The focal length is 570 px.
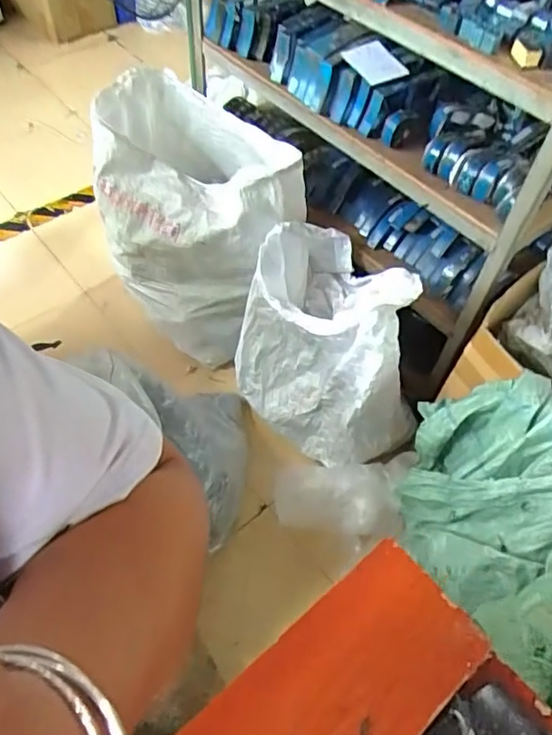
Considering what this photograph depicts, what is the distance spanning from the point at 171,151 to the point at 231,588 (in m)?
1.144

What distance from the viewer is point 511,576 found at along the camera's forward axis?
1040 mm

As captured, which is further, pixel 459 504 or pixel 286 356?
pixel 286 356

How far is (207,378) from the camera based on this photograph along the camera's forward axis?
1697 mm

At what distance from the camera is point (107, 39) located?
223.4 cm

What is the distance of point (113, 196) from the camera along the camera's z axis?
1437 millimetres

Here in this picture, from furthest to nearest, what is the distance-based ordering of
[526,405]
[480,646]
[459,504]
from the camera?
[459,504] > [526,405] > [480,646]

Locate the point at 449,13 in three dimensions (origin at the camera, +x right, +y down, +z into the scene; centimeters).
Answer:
(31.0, -63.2, 101.9)

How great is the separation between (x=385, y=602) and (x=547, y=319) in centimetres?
107.8

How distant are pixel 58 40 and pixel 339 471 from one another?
2022 mm

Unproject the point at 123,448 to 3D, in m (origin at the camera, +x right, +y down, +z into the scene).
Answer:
(-0.073, 0.039, 0.274)

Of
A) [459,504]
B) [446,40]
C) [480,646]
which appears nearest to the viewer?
[480,646]

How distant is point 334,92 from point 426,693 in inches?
46.01

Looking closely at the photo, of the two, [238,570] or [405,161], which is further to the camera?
[238,570]

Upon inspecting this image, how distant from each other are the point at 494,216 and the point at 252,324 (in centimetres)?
63.5

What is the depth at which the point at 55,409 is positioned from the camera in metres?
0.256

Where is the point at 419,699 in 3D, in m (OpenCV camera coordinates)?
(0.103, 0.239, 0.412)

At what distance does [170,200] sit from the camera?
1.435 metres

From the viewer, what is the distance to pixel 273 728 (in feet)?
1.300

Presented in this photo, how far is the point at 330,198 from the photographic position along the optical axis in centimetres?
150.8

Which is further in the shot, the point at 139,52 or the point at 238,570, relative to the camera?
the point at 139,52

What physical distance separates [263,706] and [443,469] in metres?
0.937

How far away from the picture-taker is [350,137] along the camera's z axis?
1.249m
